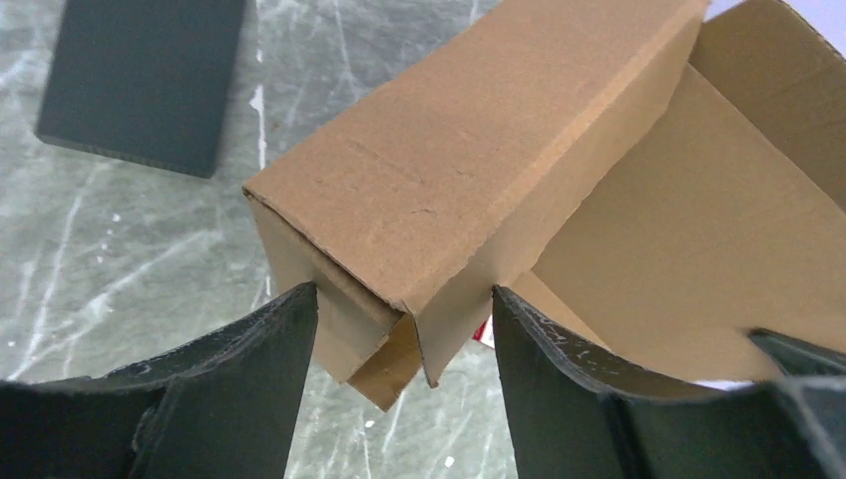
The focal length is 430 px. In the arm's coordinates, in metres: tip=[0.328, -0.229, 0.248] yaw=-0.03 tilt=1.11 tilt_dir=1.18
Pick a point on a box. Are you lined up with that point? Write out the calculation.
Box: pixel (412, 207)
Where the gripper would land if lowered vertically: (404, 292)
Offset right in the picture ≈ -0.014 m
Offset up in the picture ≈ 0.025 m
Picture right, in the arm's axes = (cos(yaw), sin(yaw)) = (cos(-0.03), sin(-0.03)) = (1.000, -0.030)
Picture up, in the arm's axes = (-sin(yaw), cos(yaw)) = (0.030, 1.000)
Move = offset right * picture right + offset up * picture up = -0.014 * (1.000, -0.030) + 0.025 * (0.030, 1.000) = (-0.013, 0.025) m
Target = tip + move = (0.328, -0.229) + (-0.013, 0.025) = (0.315, -0.204) m
Length of the move = sqrt((-0.013)^2 + 0.025^2) = 0.028 m
Lined up (within 0.02 m)? 0.028 >= 0.02, so no
